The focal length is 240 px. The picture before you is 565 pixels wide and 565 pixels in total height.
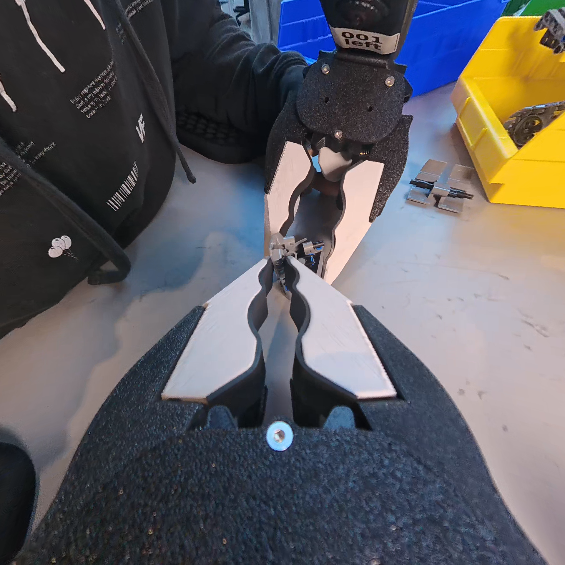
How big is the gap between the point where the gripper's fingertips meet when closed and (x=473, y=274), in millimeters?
176

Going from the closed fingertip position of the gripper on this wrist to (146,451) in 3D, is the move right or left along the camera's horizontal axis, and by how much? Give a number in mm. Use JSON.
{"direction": "left", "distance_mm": 28}

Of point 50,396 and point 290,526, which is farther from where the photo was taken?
point 50,396

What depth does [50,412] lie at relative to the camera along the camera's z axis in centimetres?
16.2

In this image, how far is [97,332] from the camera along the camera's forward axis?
192 millimetres

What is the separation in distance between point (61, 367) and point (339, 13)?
28.1cm

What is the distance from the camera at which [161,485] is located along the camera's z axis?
44 mm

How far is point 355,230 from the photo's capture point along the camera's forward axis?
6.85 inches

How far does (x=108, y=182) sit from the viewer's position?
0.658ft

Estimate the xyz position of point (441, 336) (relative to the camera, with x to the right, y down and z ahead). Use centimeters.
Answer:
(12.1, 4.1, 18.0)

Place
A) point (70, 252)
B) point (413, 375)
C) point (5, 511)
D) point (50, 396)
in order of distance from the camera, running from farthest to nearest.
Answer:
point (70, 252), point (50, 396), point (5, 511), point (413, 375)

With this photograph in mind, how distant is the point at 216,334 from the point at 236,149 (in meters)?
0.299

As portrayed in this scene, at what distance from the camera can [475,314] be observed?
188mm

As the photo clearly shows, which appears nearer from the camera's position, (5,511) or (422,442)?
(422,442)

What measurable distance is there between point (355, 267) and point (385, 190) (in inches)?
2.85

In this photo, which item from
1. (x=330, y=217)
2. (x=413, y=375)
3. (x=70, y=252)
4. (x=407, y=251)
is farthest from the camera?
(x=330, y=217)

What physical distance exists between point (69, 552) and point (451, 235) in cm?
29.4

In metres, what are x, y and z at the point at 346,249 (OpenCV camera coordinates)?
(0.048, -0.025, 0.178)

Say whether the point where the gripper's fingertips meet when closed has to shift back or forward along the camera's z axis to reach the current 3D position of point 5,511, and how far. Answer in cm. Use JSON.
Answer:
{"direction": "back", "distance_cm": 2.7}

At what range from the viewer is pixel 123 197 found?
218 mm

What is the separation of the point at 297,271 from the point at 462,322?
0.502 feet

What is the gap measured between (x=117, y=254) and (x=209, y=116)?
25.4cm

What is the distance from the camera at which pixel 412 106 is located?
1.268 feet

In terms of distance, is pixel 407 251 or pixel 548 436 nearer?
pixel 548 436

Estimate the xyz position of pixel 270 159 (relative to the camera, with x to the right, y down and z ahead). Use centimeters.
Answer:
(-0.9, -9.4, 18.0)

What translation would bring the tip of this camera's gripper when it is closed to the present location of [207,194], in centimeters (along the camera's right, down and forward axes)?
(-9.0, -9.1, 13.1)

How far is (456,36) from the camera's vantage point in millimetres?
349
